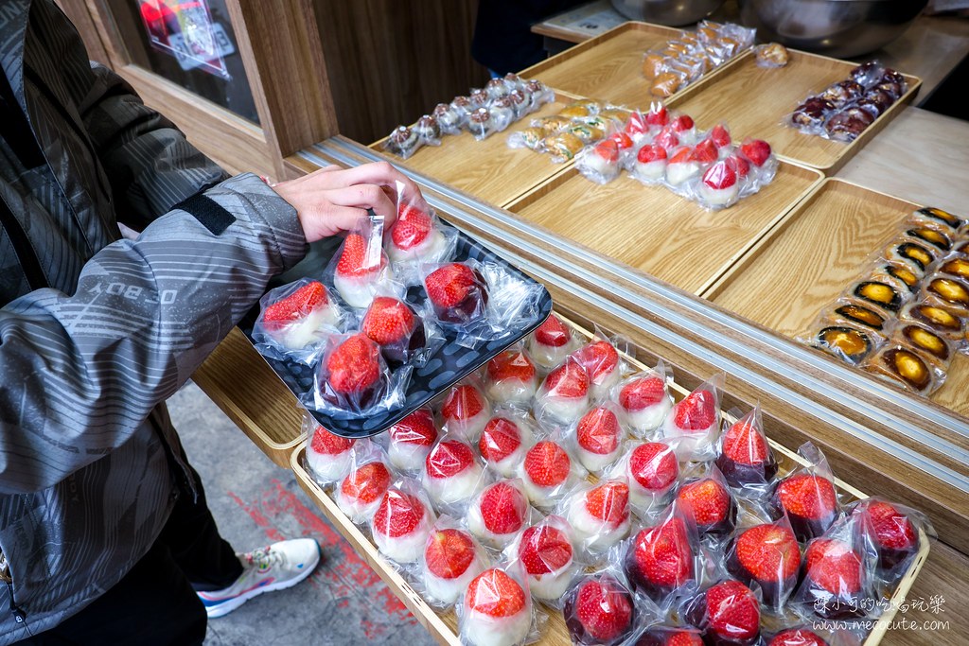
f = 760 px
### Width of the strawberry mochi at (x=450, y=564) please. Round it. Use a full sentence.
To fit around the strawberry mochi at (x=450, y=564), the fingers should spread 5 centimeters.

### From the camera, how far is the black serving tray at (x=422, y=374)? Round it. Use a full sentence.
From where the picture was taken, the black serving tray at (x=422, y=374) is about 61 centimeters away.

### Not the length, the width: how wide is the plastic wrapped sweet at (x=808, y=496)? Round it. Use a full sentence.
The plastic wrapped sweet at (x=808, y=496) is roughly 5 centimeters across.

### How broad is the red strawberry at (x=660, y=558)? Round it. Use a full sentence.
The width of the red strawberry at (x=660, y=558) is 5 centimeters.

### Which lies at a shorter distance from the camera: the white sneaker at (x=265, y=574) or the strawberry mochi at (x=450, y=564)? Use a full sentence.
Of the white sneaker at (x=265, y=574) and the strawberry mochi at (x=450, y=564), the lower depth value goes to the strawberry mochi.

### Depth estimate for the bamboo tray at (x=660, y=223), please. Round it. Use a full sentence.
The bamboo tray at (x=660, y=223) has a depth from the camera of 89 centimeters.

